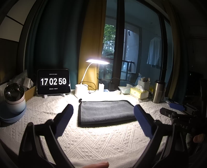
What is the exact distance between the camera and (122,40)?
2.298 feet

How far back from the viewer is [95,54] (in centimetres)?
55.1

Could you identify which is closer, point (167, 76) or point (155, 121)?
point (155, 121)

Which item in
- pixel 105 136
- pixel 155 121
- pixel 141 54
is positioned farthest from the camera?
pixel 141 54

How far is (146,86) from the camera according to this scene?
651 millimetres

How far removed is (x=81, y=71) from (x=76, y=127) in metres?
0.411

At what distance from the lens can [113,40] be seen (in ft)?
2.519

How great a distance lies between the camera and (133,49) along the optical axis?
2.437 meters

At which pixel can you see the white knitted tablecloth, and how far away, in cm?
(90,139), 21.1 cm

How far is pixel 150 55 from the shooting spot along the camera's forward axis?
1.745 meters

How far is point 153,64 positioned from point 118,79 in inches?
60.78

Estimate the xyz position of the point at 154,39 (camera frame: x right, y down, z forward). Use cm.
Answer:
(137.2, -119.1, 154.7)

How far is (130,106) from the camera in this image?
0.425 metres

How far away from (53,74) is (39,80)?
11.9 centimetres

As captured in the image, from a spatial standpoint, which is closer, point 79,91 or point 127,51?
point 79,91

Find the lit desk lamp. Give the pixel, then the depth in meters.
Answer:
(98, 62), 0.417 meters

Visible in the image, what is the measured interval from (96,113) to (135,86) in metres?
0.437

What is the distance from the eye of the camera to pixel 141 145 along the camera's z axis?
179mm

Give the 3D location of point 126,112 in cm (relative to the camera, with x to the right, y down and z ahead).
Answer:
(11.4, 14.1, 35.8)
